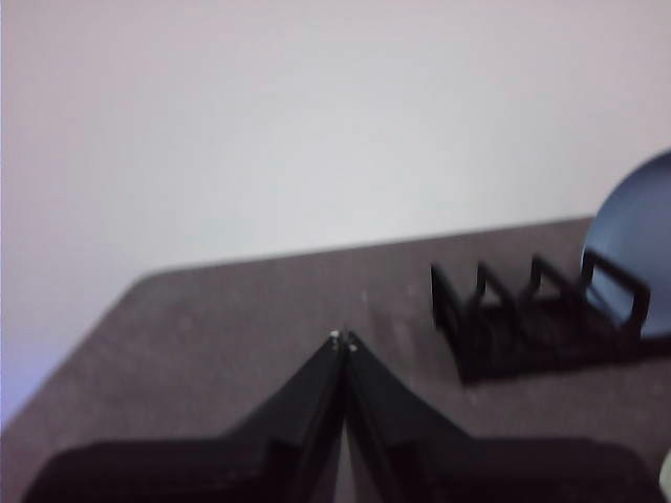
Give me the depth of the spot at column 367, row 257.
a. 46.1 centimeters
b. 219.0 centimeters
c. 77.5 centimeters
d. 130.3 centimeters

c

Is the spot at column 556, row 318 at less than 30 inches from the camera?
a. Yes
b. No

a

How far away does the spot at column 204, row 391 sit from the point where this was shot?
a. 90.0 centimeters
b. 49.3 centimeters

b

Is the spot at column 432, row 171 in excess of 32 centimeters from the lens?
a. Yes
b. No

a

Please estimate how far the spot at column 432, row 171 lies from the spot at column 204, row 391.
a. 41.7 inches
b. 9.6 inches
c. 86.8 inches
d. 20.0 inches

d

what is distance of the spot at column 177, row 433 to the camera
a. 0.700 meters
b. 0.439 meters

b

